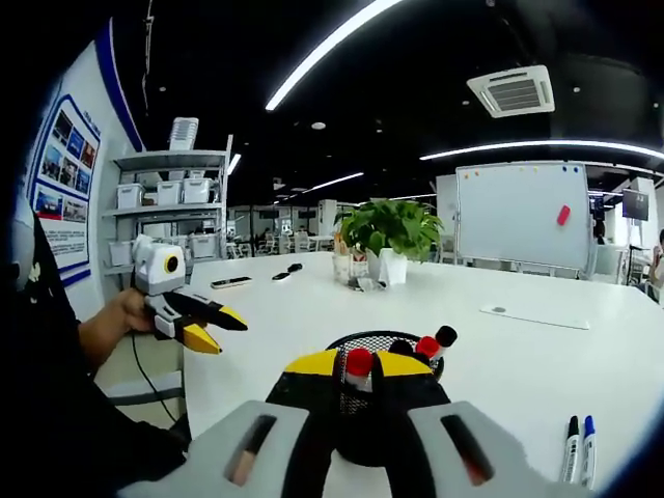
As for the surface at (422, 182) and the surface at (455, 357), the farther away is the surface at (422, 182).
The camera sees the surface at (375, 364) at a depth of 0.10m.
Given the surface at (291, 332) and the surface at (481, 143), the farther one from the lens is the surface at (481, 143).
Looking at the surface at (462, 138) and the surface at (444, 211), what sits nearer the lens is the surface at (462, 138).
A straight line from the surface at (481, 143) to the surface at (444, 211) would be 2.00m long.
